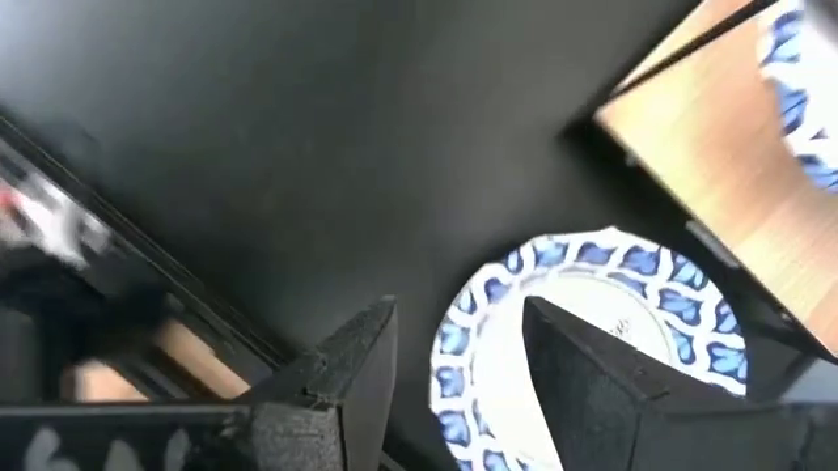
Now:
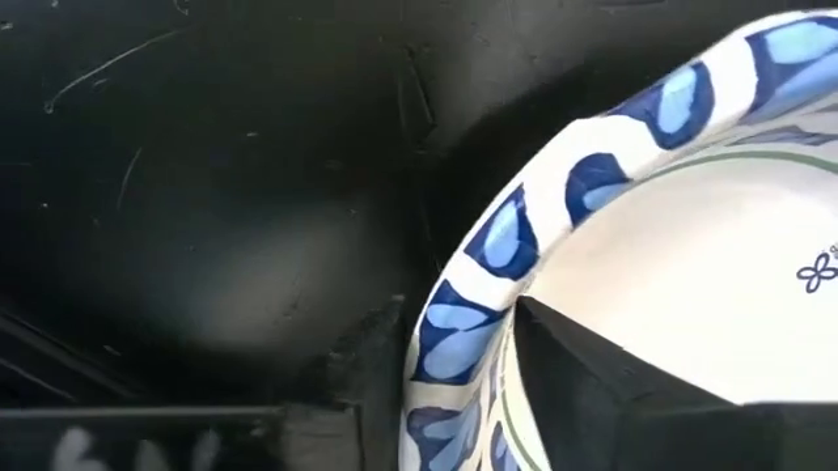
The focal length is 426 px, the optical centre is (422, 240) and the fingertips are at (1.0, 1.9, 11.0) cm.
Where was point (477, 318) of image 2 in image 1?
[456, 330]
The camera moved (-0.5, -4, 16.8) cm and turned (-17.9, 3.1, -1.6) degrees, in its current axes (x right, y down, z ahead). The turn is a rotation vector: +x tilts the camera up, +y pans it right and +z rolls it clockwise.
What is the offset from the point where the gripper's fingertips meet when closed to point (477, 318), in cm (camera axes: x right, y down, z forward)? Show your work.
In image 1: (456, 330)
Lens distortion: small
Without the rotation = (456, 330) rotated by (17.9, -3.1, 1.6) degrees = (432, 196)
Disparity in y = 196 − 318 = -122 px
Pixels from centre = 196 − 240 = -44 px
Depth = (focal length × move down − pixels from centre × move ahead) / disparity = (426 × (-4) − (-44) × 16.8) / (-122) = (-1704 − (-739.2)) / (-122) = -964.8 / (-122) = 7.9 cm
Right of the camera = (x − centre x) × depth / focal length = (477 − 422) × 7.9 / 426 = 1.0 cm
Down from the camera = (y − centre y) × depth / focal length = (318 − 240) × 7.9 / 426 = 1.4 cm
From the fingertips = (right, down, depth) − fingertips = (1.0, 1.4, 7.9) − (1.0, 1.9, 11.0) = (0.0, -0.5, -3.1) cm
Between the fingers? maybe
